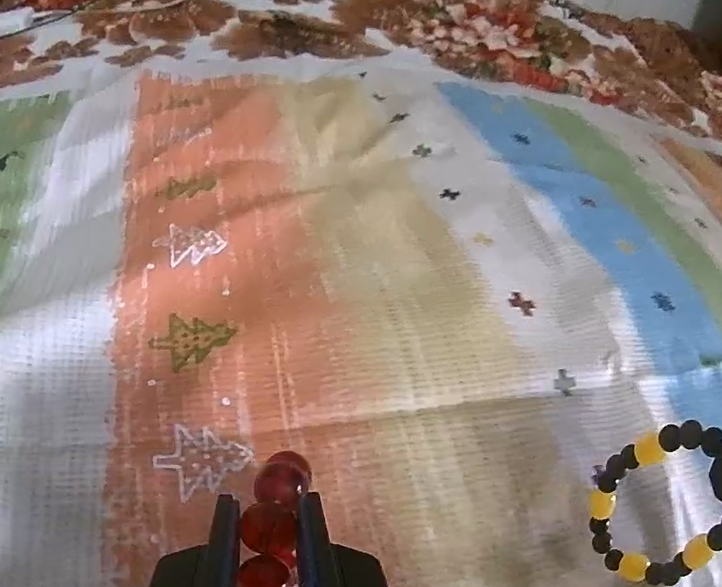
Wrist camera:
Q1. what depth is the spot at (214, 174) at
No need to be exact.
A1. Approximately 35 centimeters

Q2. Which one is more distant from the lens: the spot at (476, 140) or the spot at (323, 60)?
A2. The spot at (323, 60)

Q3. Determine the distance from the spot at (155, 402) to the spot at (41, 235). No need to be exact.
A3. Approximately 15 centimeters

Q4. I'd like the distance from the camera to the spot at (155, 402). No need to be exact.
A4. Approximately 22 centimeters

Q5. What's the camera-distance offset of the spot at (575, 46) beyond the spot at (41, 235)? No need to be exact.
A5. Approximately 50 centimeters

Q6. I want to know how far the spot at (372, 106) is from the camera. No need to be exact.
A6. Approximately 48 centimeters

